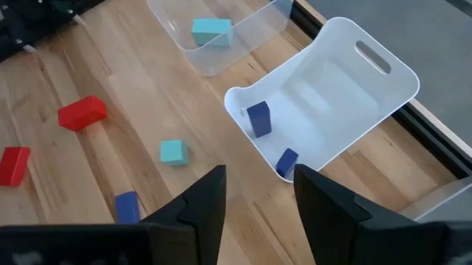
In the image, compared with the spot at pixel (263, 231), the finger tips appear higher.
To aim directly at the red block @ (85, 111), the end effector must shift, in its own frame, down.
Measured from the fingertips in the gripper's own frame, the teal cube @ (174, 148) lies 102 mm to the left, 79 mm down and 205 mm forward.
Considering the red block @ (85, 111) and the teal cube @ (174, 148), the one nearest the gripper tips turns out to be the teal cube.
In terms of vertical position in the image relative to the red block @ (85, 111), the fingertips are further down.
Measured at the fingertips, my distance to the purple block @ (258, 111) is 175 mm.
